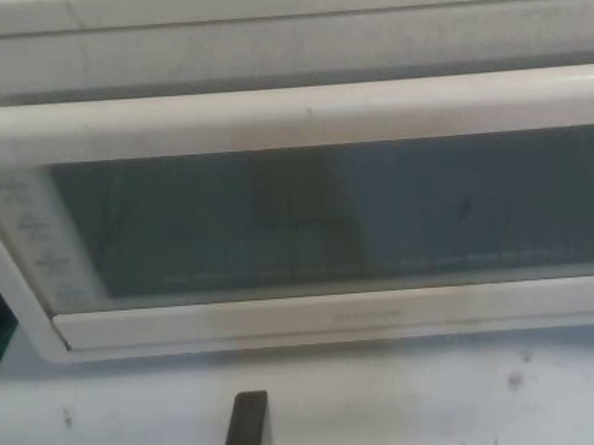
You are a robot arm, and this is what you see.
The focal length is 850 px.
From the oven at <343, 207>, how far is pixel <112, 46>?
Somewhere around 17.3 centimetres.

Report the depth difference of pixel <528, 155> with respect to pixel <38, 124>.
Something like 13.0 centimetres.

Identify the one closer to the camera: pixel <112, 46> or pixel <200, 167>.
Pixel <112, 46> sits closer.

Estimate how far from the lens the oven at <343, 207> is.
The oven at <343, 207> sits about 48.3 centimetres away.

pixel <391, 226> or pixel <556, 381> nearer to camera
Pixel <391, 226> is in front.

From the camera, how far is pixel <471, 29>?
I'd say 36.2 centimetres.

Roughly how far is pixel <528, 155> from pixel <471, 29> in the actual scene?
Just about 11.6 centimetres.

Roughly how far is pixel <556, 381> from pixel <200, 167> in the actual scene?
Estimated: 29.0 centimetres.

